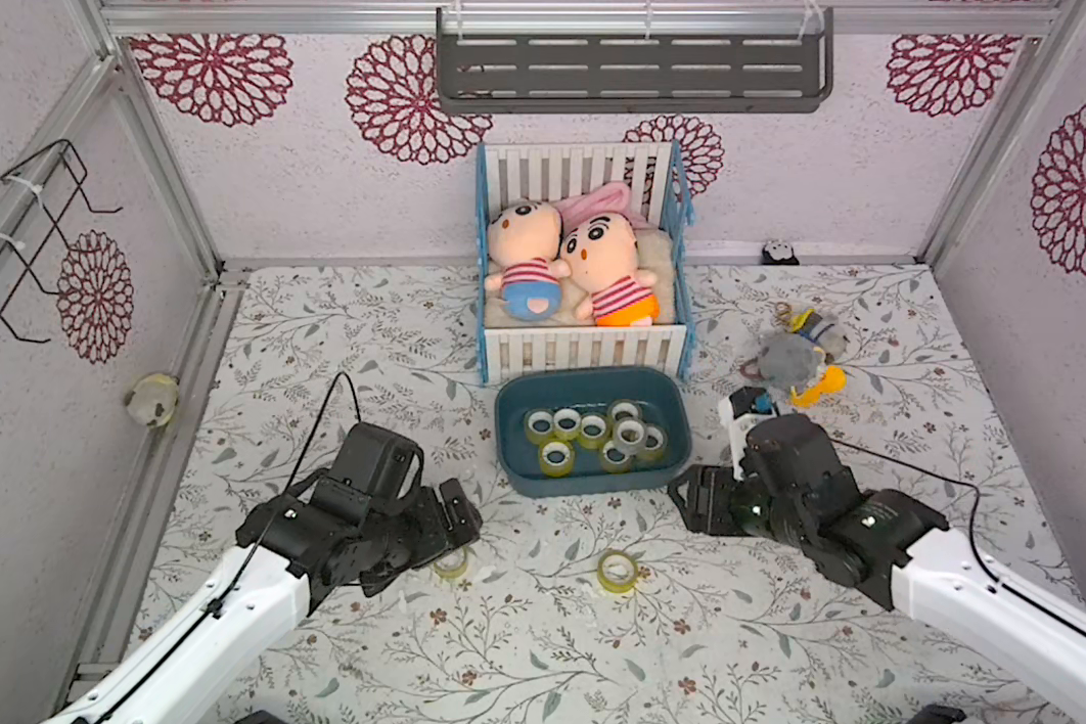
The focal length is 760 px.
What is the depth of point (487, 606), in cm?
88.6
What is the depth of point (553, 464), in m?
0.988
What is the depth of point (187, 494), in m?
0.981
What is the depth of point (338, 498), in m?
0.629
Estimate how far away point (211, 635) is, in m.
0.492
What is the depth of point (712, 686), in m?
0.829
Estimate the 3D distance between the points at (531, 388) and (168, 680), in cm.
60.4
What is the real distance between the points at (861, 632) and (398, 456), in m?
0.581
